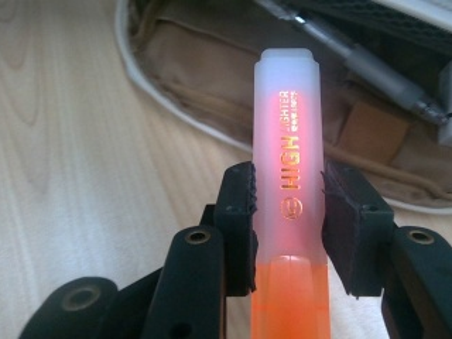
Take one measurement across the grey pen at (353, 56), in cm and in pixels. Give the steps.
Real size: about 1.1 cm
Endpoints: (348, 65), (361, 47)
Apparent size = sqrt((361 - 348)^2 + (65 - 47)^2) = 22 px
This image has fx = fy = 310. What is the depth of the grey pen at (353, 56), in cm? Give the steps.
Depth = focal length * real size / apparent size = 310 * 1.1 / 22 = 15.5 cm
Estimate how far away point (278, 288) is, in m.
0.08
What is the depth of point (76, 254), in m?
0.14
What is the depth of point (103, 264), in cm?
13.8
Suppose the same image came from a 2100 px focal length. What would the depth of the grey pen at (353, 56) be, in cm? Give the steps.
Depth = focal length * real size / apparent size = 2100 * 1.1 / 22 = 105.0 cm
